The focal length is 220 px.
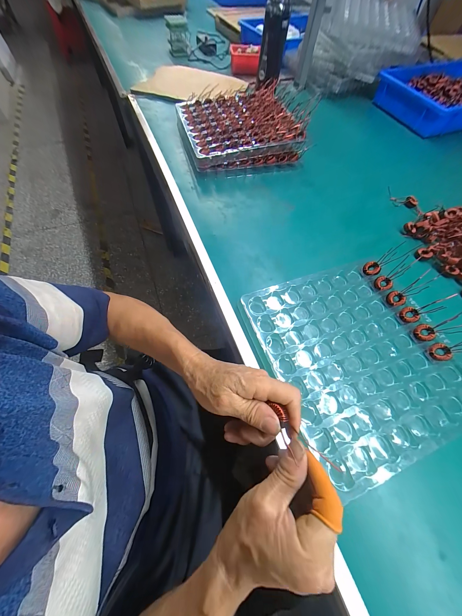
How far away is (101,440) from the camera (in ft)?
0.762

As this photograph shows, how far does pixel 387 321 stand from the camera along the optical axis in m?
0.367

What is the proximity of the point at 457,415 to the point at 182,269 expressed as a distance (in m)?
1.212

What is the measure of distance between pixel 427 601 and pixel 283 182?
0.708m

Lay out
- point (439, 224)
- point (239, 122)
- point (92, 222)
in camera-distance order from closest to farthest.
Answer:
1. point (439, 224)
2. point (239, 122)
3. point (92, 222)

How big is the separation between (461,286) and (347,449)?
0.394 metres

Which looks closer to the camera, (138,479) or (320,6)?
(138,479)

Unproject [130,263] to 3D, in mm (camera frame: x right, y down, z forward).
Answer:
(-600, -263, 1284)

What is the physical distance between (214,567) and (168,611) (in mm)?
83

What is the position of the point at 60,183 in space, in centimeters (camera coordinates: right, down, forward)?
(-113.7, -83.3, 144.0)

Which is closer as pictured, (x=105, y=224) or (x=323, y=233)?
(x=323, y=233)

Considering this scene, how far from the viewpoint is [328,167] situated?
1.873 feet

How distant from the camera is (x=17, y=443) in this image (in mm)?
149

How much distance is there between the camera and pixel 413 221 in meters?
0.472

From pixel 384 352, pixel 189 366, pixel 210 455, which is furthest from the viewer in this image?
pixel 210 455

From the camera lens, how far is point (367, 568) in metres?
0.232

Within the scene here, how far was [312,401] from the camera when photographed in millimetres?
296

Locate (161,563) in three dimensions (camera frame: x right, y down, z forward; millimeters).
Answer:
(-100, 367, 310)

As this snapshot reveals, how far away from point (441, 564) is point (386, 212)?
1.950 feet

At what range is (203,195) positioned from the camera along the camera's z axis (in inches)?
19.58

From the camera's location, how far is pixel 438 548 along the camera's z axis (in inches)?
9.48

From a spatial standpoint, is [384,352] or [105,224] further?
[105,224]

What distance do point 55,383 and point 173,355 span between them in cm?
11.5
